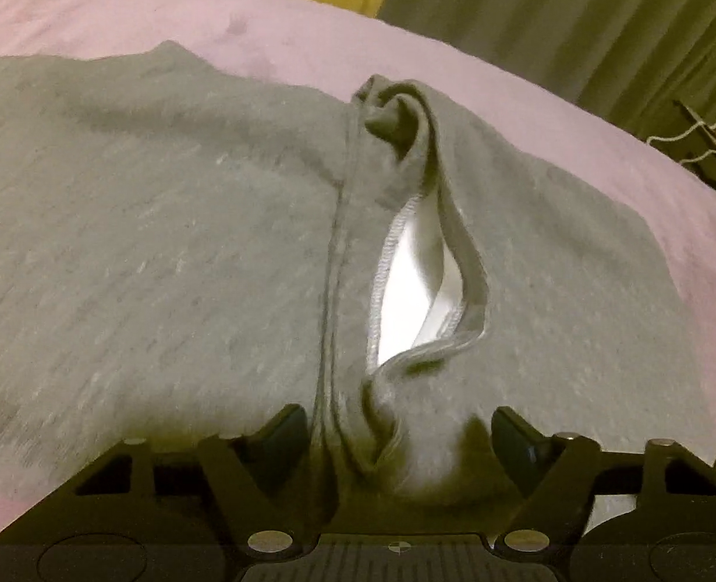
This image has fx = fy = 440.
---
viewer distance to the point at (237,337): 150 millimeters
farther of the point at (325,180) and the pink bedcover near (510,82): the pink bedcover near (510,82)
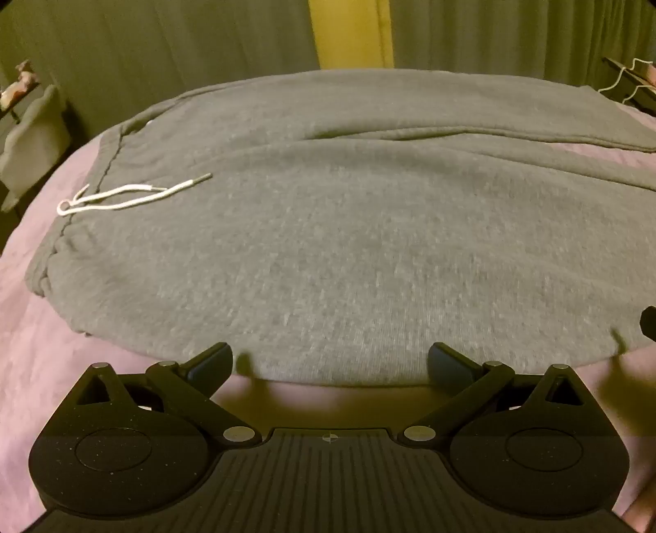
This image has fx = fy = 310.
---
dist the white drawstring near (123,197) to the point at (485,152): 380 millimeters
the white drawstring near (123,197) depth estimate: 287 millimeters
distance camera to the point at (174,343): 168 millimeters
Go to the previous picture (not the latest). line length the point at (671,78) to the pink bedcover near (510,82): 1239 millimeters
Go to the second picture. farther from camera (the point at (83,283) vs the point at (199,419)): the point at (83,283)
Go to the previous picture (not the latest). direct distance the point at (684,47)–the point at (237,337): 1668 millimeters
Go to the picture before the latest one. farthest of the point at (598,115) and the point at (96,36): the point at (598,115)
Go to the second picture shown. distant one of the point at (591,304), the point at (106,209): the point at (106,209)
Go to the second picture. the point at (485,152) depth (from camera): 238 millimeters
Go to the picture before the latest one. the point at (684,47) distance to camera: 1018 millimeters
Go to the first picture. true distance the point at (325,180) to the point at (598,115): 1475 millimeters
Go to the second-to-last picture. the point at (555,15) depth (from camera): 989 millimeters
